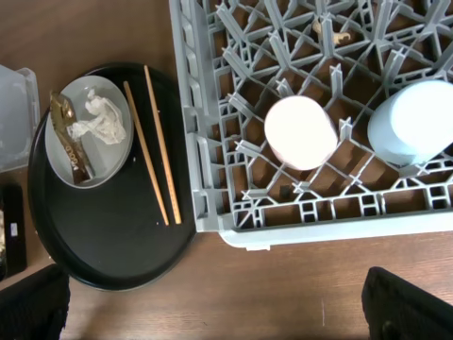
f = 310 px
Q: If a tracker's offset is estimated x minus true x (rightward positive), and it put the estimate on the pink cup seen at x=302, y=132 when the truth was the blue cup seen at x=418, y=119, is the offset positive or negative?
A: Negative.
Q: After rotating the picture a whole turn, is the pink cup seen at x=302, y=132 on the left or right of the blue cup seen at x=418, y=119?
A: Left.
